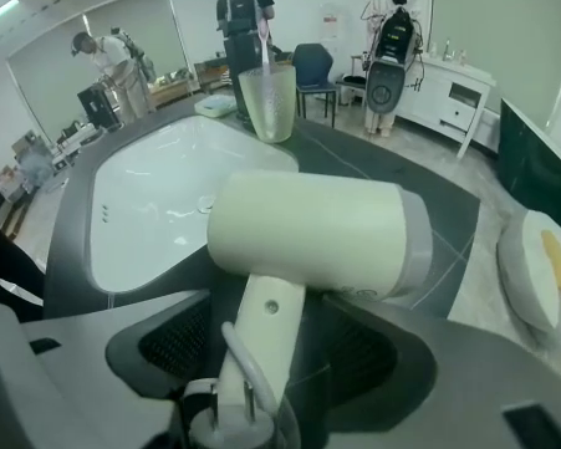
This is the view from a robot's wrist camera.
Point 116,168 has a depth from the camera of 32 centimetres.
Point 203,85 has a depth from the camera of 330 centimetres.
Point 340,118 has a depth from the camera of 203 centimetres.
